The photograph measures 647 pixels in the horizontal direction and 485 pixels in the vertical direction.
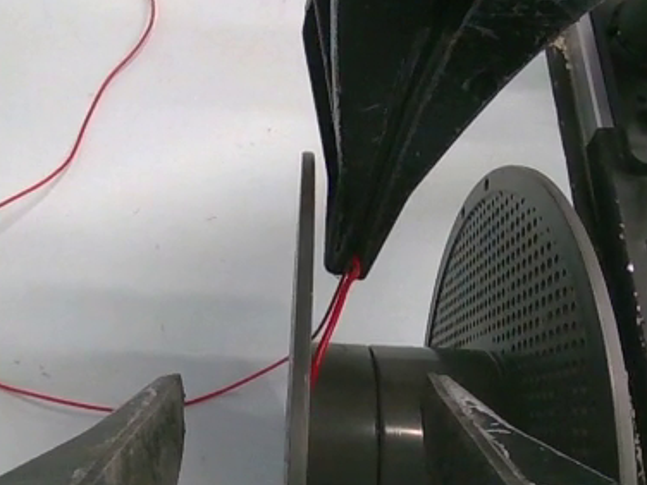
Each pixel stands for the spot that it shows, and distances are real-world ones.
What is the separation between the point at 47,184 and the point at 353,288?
185 millimetres

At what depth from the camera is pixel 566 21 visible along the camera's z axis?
139mm

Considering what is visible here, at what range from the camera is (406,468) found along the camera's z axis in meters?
0.181

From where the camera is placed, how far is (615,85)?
0.438 metres

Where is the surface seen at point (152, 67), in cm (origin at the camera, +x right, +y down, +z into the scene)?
(-10.9, -11.0, 43.6)

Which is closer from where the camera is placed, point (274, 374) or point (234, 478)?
point (234, 478)

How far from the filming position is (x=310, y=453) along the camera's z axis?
18.1 cm

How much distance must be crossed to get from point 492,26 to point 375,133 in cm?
4.0

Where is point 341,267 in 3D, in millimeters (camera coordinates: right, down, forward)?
(5, 8, 206)

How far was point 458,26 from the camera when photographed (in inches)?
5.66

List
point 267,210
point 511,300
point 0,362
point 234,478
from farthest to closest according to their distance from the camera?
point 267,210, point 0,362, point 234,478, point 511,300

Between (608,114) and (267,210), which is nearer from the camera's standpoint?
(267,210)

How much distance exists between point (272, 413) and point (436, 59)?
0.722 feet

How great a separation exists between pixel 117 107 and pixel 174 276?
124mm

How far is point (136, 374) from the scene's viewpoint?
1.084 feet

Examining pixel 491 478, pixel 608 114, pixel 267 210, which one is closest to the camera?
pixel 491 478

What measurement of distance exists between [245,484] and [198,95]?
0.241 meters

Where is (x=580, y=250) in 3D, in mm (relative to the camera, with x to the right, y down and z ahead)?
(60, 2, 158)

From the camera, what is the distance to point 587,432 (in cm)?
14.4

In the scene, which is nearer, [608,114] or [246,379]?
[246,379]

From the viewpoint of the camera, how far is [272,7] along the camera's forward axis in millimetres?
472

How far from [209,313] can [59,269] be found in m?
0.086

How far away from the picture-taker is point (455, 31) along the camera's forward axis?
0.145 meters
